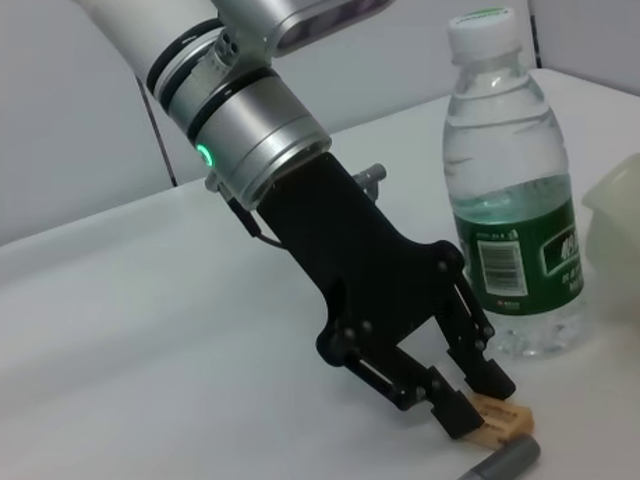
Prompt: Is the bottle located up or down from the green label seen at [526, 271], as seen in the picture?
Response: Up

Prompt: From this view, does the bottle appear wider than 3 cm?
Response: Yes

